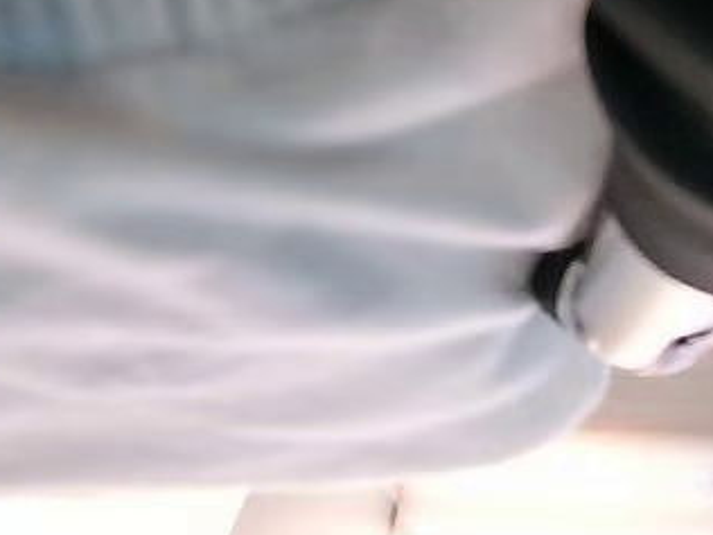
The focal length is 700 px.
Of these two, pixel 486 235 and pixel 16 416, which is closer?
pixel 486 235

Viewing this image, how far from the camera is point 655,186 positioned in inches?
2.66

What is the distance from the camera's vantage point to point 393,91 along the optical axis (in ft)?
0.28

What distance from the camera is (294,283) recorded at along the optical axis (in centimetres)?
10.8

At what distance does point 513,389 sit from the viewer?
0.12 m

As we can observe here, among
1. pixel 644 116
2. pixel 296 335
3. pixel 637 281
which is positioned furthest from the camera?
pixel 296 335

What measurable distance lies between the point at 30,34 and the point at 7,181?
1.9 centimetres

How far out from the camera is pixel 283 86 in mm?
87

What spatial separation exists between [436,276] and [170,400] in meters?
0.06

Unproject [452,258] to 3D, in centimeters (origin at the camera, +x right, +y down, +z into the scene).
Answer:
(1.4, -0.1, 10.5)

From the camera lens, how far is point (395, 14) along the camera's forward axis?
79 mm

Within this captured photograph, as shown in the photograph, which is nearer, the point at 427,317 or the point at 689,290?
the point at 689,290

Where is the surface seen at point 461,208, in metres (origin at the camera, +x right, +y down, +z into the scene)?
(0.014, -0.008, 0.094)

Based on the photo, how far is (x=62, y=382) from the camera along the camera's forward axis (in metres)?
0.13

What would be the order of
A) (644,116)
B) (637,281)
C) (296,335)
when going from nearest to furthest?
(644,116) < (637,281) < (296,335)

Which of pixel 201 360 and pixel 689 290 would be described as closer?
pixel 689 290

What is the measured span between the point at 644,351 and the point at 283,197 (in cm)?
5.5

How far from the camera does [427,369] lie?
0.398ft

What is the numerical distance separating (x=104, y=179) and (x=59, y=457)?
0.245ft

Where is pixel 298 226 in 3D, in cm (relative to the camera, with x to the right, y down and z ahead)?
(-0.8, -0.5, 10.0)

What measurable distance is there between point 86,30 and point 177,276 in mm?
34

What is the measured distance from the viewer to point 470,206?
0.09 metres
